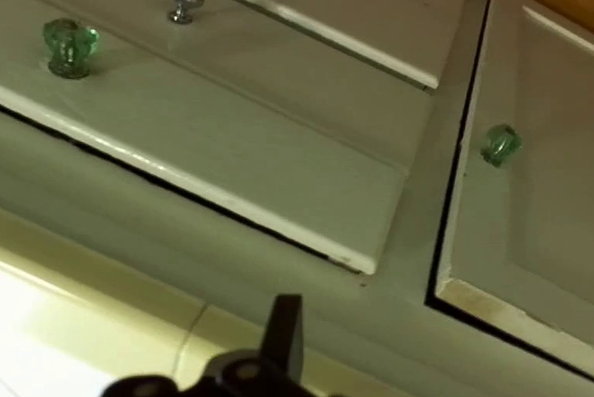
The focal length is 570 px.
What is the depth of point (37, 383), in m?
0.312
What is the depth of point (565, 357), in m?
0.361
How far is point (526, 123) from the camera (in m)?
0.581
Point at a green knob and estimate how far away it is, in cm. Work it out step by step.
Pixel: (502, 145)
Opposite edges: (483, 159), (513, 129)
Size in the image = √((513 - 483)² + (159 - 129)²) = 42 px
Real size ≈ 3.4 cm
Distance = focal length · real size / size in the image = 570 · 3.4 / 42 = 46.1 cm
